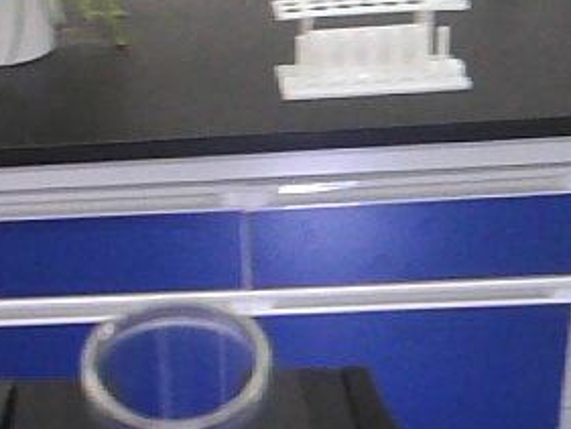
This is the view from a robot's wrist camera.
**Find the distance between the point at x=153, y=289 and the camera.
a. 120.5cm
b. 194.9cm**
a

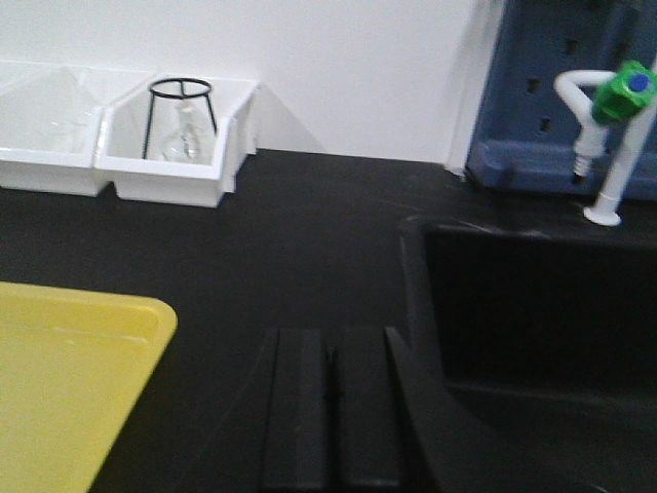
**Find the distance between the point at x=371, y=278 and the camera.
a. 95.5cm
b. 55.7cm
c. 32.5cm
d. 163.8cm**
b

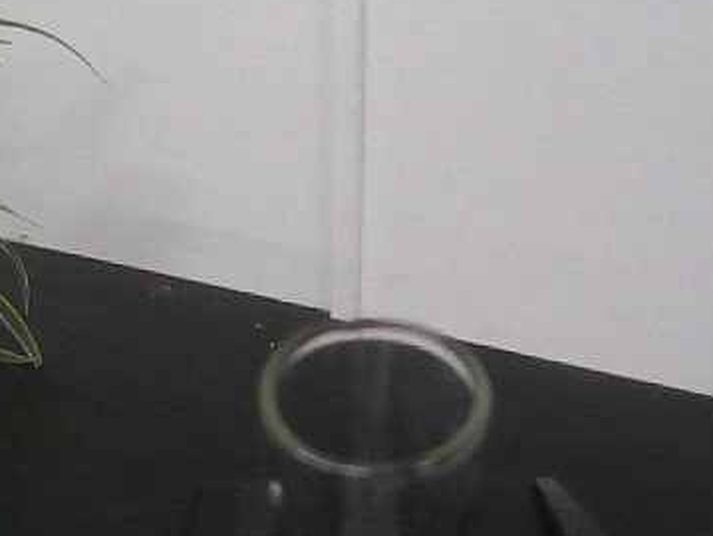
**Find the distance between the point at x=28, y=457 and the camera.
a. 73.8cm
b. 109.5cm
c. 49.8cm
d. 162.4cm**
a

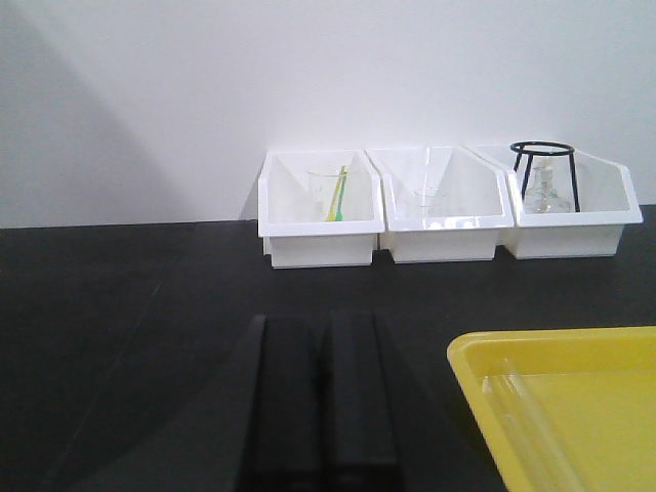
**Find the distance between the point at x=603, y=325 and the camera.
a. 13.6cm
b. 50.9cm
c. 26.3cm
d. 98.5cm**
b

